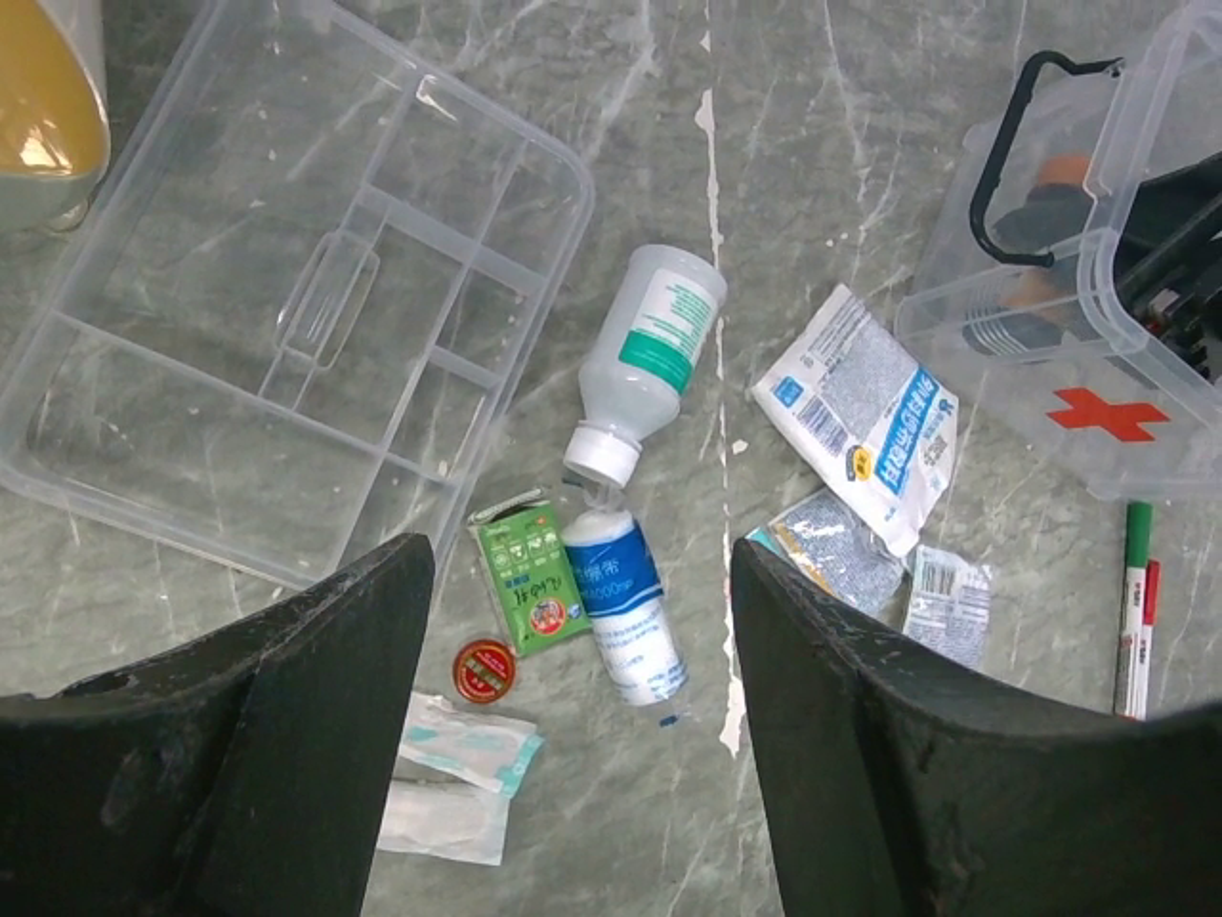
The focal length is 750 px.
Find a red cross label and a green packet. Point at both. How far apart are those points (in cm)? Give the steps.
Red cross label: pixel (1089, 411), depth ~ 36.8 cm
Green packet: pixel (527, 572), depth ~ 30.5 cm
Gap across the image ~ 28.1 cm
Depth gap = 36.8 - 30.5 = 6.3 cm
Straight-line distance = sqrt(gap across the image**2 + depth gap**2) = sqrt(28.1**2 + 6.3**2) = 28.8 cm
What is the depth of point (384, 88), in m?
0.31
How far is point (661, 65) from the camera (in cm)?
35.7
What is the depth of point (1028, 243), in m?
0.33
